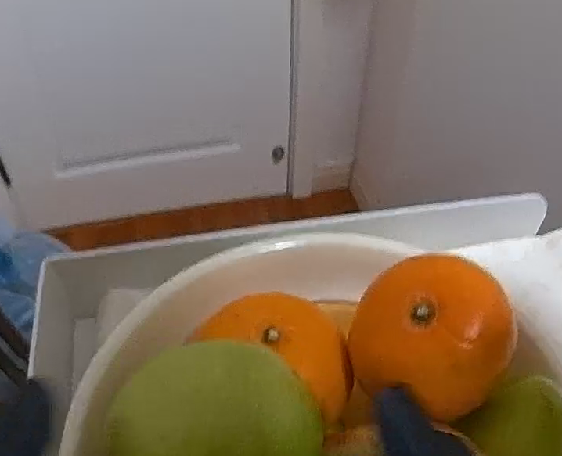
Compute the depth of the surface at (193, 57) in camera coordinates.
102.5 cm.

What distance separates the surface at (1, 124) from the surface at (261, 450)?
114.6 cm.

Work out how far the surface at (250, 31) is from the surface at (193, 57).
13.9 cm.

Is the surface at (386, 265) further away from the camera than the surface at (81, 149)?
No.

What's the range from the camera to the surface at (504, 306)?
14.6 cm.

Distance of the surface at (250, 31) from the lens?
101.2 cm.

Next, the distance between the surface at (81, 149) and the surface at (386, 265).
106.8 cm.

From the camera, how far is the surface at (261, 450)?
9.9 cm.

